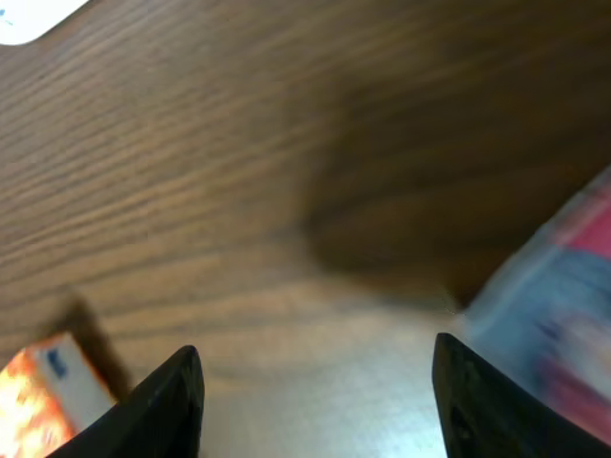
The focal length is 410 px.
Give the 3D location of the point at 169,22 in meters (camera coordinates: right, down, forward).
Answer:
(-0.059, -0.091, 0.180)

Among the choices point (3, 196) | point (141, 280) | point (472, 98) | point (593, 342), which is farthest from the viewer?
point (3, 196)

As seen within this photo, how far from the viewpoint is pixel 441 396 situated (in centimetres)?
9.1

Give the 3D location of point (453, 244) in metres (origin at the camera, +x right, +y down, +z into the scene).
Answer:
(0.051, 0.005, 0.141)

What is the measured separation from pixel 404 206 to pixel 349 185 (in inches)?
0.84

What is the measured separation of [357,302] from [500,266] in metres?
0.05

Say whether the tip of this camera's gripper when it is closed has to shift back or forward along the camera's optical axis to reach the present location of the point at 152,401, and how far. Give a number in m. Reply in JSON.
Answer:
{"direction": "back", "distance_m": 0.026}

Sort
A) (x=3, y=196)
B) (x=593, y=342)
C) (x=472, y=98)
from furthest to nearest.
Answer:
1. (x=3, y=196)
2. (x=472, y=98)
3. (x=593, y=342)

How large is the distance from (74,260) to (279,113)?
117 mm

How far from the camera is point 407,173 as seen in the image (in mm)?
146

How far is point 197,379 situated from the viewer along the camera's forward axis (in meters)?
0.10

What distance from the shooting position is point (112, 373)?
18.2 centimetres

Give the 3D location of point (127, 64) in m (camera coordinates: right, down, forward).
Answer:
(-0.080, -0.074, 0.185)

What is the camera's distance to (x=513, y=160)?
0.14 m

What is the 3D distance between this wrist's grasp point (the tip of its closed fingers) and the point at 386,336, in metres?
0.06

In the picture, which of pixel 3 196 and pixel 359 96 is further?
pixel 3 196

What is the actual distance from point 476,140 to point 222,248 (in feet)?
0.34

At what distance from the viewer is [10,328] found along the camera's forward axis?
0.660 feet

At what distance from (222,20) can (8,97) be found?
12.3 cm

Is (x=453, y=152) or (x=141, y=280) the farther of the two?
(x=141, y=280)

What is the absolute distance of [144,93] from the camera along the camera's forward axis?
0.598 feet

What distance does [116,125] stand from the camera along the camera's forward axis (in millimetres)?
186

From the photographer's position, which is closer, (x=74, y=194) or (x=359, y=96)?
(x=359, y=96)

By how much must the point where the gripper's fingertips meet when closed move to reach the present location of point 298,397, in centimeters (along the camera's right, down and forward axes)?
(-0.3, 2.9, 6.1)

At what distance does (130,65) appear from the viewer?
0.18m

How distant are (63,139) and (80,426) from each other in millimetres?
128

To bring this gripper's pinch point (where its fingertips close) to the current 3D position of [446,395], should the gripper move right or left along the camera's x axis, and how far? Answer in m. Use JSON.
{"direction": "right", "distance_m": 0.030}
